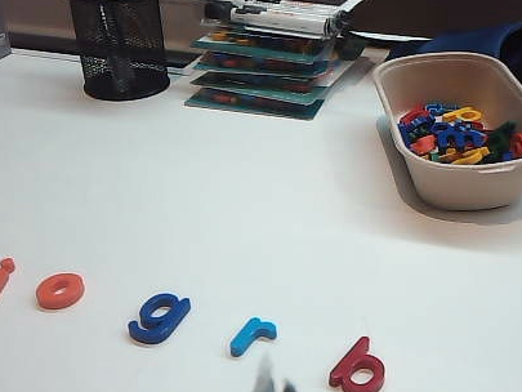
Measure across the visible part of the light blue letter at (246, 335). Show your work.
True size ≈ 2.5 cm
Edges: (230, 344), (274, 322)
Size in pixels = sqrt((274 - 230)^2 + (344 - 322)^2) = 49 px
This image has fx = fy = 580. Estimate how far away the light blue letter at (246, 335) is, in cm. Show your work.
Distance from the camera = focal length * true size / size in pixels = 580 * 2.5 / 49 = 29.6 cm
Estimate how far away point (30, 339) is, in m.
0.306
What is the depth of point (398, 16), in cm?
69.5
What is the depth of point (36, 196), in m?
0.426
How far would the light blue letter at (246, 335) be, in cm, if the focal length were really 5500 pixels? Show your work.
Distance from the camera = focal length * true size / size in pixels = 5500 * 2.5 / 49 = 280.6 cm
